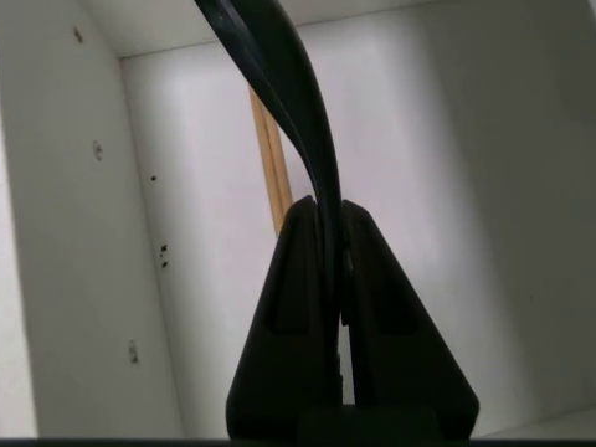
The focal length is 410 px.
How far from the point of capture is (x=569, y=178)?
25.4cm

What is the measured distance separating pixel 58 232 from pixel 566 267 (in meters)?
0.270

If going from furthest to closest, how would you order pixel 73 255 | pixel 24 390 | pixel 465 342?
pixel 465 342 → pixel 73 255 → pixel 24 390

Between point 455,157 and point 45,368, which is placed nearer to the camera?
point 45,368

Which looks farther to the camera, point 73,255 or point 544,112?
point 544,112

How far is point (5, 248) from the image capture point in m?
0.119

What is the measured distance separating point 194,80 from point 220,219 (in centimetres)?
9.7

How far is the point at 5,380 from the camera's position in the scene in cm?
11.2

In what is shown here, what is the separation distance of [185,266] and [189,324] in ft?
0.118

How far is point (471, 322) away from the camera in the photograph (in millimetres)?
239

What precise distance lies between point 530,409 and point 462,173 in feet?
0.470

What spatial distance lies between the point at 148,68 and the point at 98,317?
0.184 meters

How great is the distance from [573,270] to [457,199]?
3.17 inches

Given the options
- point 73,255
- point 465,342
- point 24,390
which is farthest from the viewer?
point 465,342

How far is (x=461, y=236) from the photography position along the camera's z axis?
0.249 metres

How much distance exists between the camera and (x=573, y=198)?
25.2cm

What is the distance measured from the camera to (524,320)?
9.41 inches

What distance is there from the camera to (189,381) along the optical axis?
0.793 feet

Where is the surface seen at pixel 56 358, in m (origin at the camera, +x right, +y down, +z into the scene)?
(-0.077, 0.043, 0.128)

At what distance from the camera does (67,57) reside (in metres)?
0.188

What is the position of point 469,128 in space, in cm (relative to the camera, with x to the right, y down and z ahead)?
(11.0, -6.1, 26.0)

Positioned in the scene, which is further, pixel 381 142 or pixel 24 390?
pixel 381 142

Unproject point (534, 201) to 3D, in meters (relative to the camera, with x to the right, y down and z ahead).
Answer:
(0.148, -0.013, 0.252)
